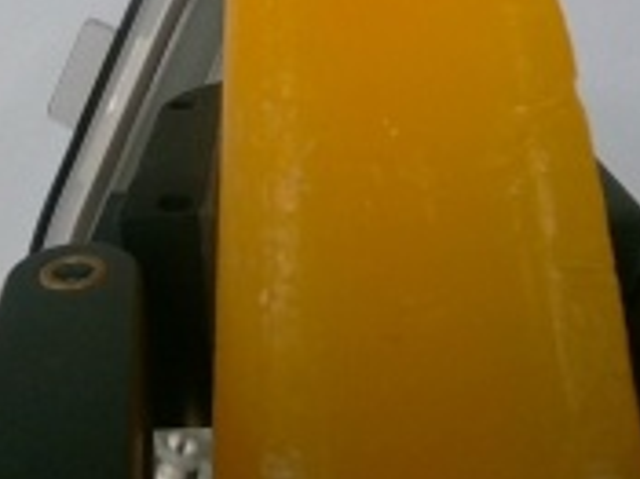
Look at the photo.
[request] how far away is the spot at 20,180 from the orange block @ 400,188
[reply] 0.159 meters
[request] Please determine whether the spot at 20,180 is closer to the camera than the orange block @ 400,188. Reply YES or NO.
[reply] NO
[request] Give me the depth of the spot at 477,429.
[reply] 0.068 meters
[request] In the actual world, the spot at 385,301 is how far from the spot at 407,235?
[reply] 0.006 meters
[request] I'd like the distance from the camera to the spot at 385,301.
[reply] 0.071 meters
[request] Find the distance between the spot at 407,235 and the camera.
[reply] 0.072 meters
